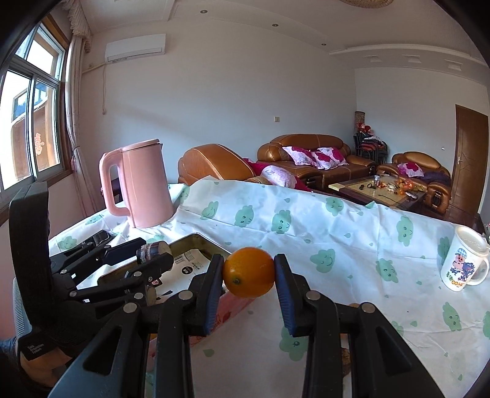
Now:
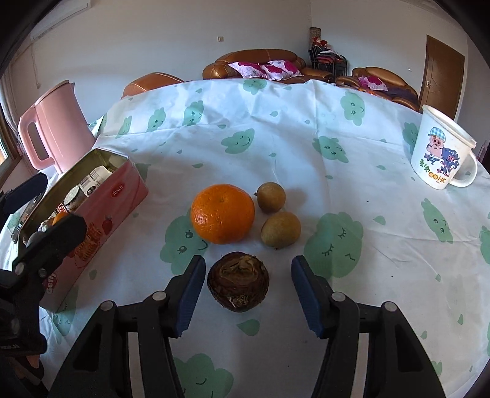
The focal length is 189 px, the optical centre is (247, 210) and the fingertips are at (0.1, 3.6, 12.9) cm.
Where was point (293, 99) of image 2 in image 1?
[363, 224]
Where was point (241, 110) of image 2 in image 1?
[321, 226]
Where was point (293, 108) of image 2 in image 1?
[363, 232]
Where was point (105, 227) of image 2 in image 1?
[224, 318]
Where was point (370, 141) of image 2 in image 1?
[413, 259]
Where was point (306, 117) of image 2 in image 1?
[370, 240]
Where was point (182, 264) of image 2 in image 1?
[298, 354]
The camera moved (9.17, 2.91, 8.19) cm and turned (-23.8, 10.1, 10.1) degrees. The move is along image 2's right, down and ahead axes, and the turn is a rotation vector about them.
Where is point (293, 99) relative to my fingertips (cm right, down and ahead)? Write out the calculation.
Same point in image 1: (363, 224)
Lens distortion: too large to triangulate
Estimated depth ≈ 26.0 cm
Right of the camera ≈ 7.5 cm
Down from the camera ≈ -18.0 cm
Offset = (right, down, depth) - fingertips = (7.5, -18.0, 26.0) - (0.1, 3.6, 12.9) = (7.4, -21.6, 13.1) cm
Would the fingertips close on that exact spot? no
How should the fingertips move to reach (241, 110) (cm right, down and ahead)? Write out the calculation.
Same point in image 1: (321, 226)
Lens distortion: too large to triangulate
Estimated depth ≈ 29.0 cm
Right of the camera ≈ -1.1 cm
Down from the camera ≈ -17.3 cm
Offset = (right, down, depth) - fingertips = (-1.1, -17.3, 29.0) - (0.1, 3.6, 12.9) = (-1.2, -20.9, 16.1) cm
Would the fingertips close on that exact spot? no
